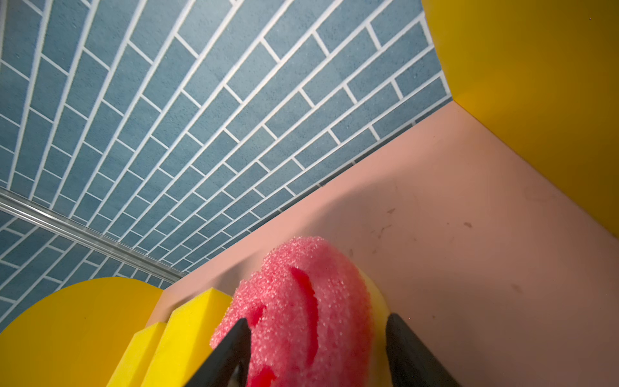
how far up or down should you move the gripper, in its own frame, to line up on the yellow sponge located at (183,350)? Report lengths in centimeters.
down by 8.8 centimeters
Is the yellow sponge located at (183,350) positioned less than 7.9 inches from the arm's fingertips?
yes
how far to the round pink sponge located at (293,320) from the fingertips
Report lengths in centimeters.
approx. 0.9 centimeters
